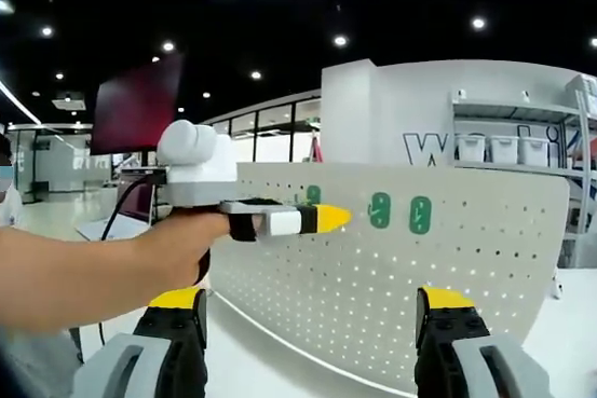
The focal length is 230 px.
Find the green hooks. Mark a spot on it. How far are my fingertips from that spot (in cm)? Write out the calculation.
Where the fingertips would meet: pixel (329, 278), depth ≈ 12.8 cm
Green hooks: pixel (379, 210), depth ≈ 27.5 cm
Ahead = object depth - fingertip depth = 27.5 - 12.8 = 14.7 cm
Right of the fingertips ≈ 7.4 cm
Down from the fingertips ≈ -2.3 cm
Distance = √(ahead² + right² + down²) = √(14.7² + 7.4² + (-2.3)²) = 16.6 cm
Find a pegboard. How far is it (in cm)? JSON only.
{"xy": [448, 274], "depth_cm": 21.9}
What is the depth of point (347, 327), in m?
0.306
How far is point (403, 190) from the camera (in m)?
0.256
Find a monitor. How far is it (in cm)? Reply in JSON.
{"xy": [135, 101], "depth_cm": 64.0}
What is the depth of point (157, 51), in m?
2.682
